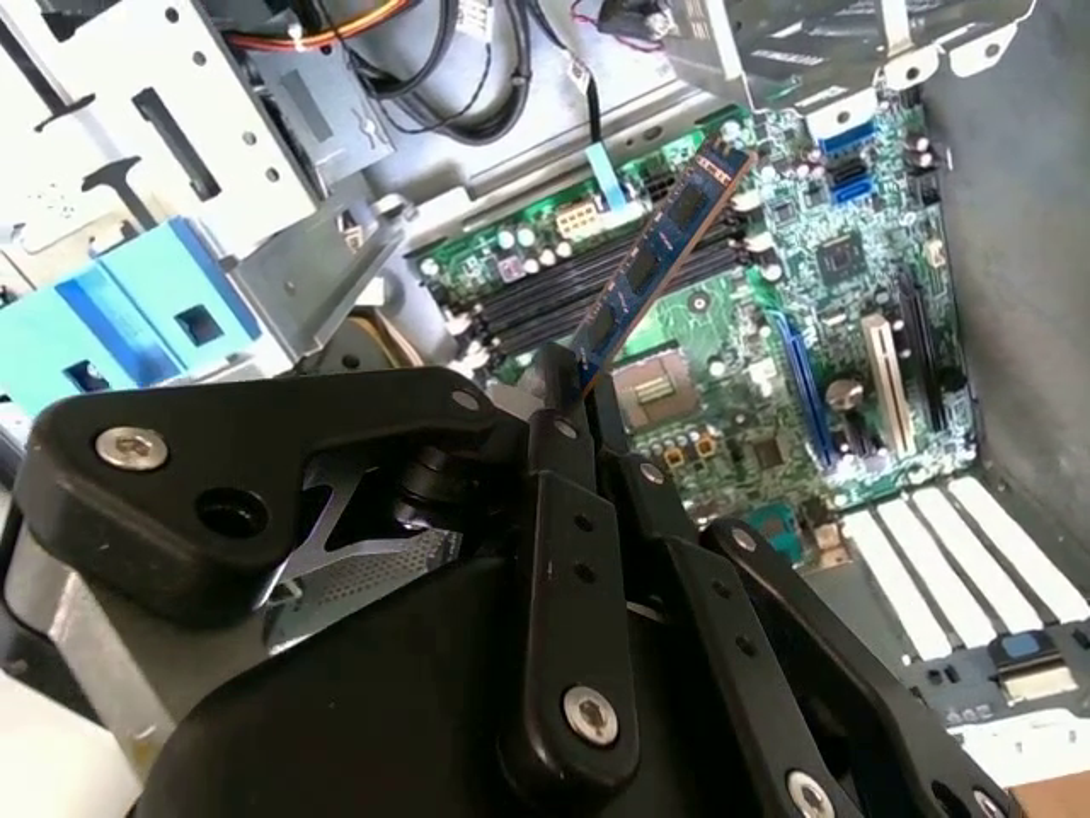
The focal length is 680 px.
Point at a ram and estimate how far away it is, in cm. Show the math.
Pixel: (658, 258)
Edges: (579, 364), (732, 148)
Size in the image = √((732 - 579)² + (364 - 148)²) = 265 px
Physical size ≈ 5.4 cm
Distance = focal length · physical size / size in the image = 680 · 5.4 / 265 = 13.9 cm
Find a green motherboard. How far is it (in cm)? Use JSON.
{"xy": [751, 326], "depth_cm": 35.4}
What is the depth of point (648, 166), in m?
0.314
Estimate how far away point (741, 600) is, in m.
0.090
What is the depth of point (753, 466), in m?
0.397
